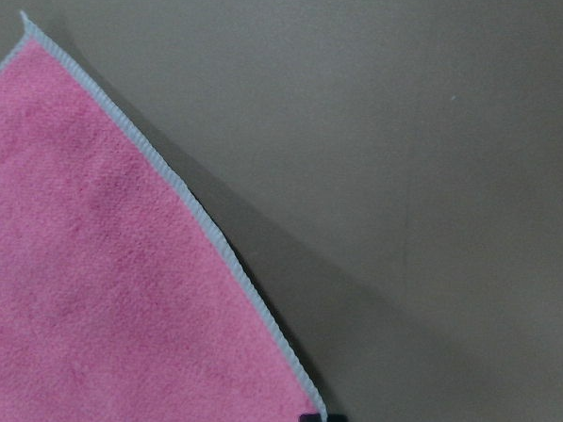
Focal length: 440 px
[request] What's the camera's distance to the point at (188, 268)? (Unit: cm) Leave out the unit.
[reply] 19.6
[request] Tell me how far into the scene the point at (419, 409) sits, measured from the camera. (Unit: cm) Leave out the unit.
[reply] 18.3
[request] What's the length of the vector from the point at (188, 268) to the point at (405, 137)? (Unit: cm) Leave out the unit.
[reply] 11.1
[request] Camera distance of the point at (479, 328)? (Unit: cm) Leave out the unit.
[reply] 17.6
[request] what is distance between the point at (497, 357) and the point at (479, 328)
(Unit: cm) Leave out the unit.
[reply] 1.3
[request] Let me check the distance from the point at (307, 267) to the point at (419, 409). (Unit: cm) Leave out the unit.
[reply] 7.5
